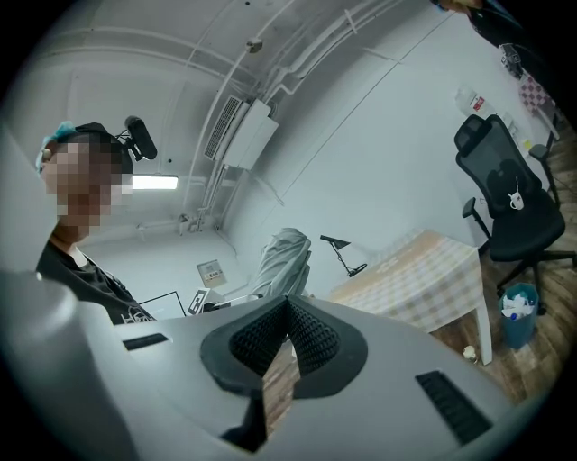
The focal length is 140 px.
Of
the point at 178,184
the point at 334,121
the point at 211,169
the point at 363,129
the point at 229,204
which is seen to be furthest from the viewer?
the point at 229,204

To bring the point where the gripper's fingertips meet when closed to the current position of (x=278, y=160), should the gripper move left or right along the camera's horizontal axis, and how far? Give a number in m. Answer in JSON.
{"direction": "left", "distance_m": 0.130}

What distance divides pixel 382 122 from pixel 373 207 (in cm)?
89.8

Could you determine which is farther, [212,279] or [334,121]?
[212,279]

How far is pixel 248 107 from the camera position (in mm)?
1117

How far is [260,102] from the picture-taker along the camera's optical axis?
1.096 meters

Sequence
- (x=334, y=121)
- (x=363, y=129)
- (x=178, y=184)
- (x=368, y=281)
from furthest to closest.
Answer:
(x=178, y=184) > (x=334, y=121) > (x=363, y=129) > (x=368, y=281)

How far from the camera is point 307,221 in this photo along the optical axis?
1.546 metres

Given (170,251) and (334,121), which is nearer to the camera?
(334,121)

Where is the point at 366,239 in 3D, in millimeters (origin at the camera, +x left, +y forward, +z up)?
(-766, 1222, -123)

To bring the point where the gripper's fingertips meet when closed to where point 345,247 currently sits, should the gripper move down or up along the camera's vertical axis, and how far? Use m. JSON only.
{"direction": "down", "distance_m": 0.152}

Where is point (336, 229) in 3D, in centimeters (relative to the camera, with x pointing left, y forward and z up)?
(-50.8, 137.9, -1.8)

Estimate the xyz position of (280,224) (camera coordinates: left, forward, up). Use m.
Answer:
(0.099, 1.748, 0.036)

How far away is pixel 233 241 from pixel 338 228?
1.768 meters

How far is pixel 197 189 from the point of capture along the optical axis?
1.652 m

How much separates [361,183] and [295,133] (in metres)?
1.033

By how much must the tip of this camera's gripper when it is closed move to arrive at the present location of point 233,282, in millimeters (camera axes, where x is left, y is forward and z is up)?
(850, 1859, -813)

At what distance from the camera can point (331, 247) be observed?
1423 mm

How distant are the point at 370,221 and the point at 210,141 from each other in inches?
71.68

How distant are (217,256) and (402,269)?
227.5 centimetres

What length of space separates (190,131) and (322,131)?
1551 millimetres

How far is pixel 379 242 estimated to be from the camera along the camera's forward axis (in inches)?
45.57

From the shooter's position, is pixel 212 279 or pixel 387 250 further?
pixel 212 279

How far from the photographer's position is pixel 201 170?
157.1 centimetres

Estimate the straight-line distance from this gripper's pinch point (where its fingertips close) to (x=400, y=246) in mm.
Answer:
1278

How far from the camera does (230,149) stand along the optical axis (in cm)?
132.4

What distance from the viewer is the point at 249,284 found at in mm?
2146
